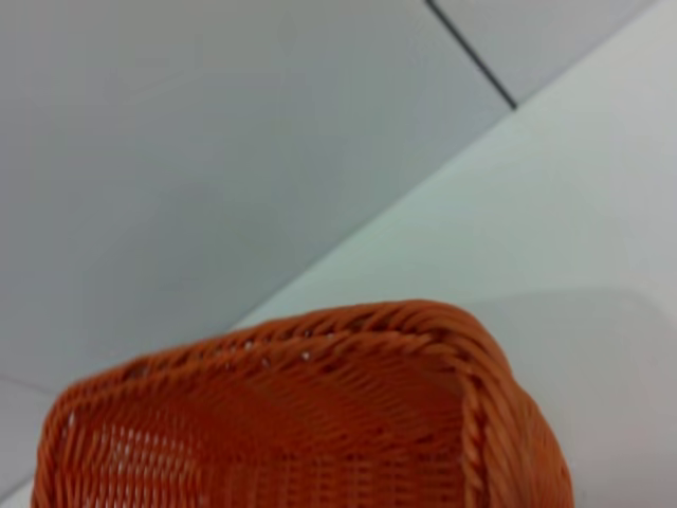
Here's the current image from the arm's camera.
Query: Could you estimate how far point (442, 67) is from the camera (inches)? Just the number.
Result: 13.8
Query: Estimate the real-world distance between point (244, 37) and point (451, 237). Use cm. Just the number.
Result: 15.4
